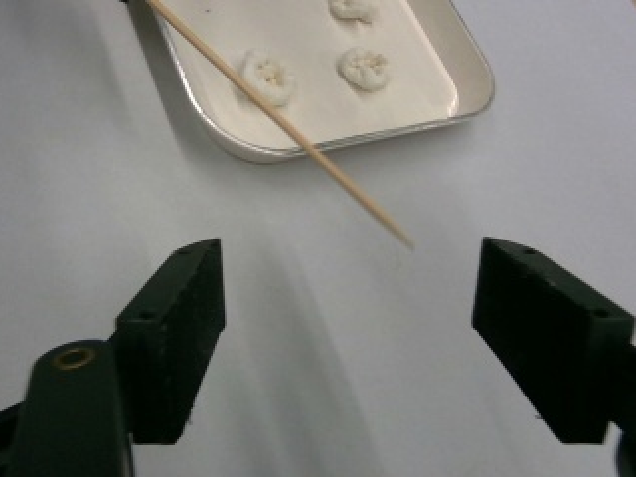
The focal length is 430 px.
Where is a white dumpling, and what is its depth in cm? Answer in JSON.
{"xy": [267, 74], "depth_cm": 17.2}
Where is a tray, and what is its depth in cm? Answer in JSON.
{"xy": [436, 94], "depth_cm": 21.6}
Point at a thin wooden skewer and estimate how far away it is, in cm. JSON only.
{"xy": [334, 173], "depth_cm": 16.8}
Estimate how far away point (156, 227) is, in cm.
14.5
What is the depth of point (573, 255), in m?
0.21
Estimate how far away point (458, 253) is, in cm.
18.6
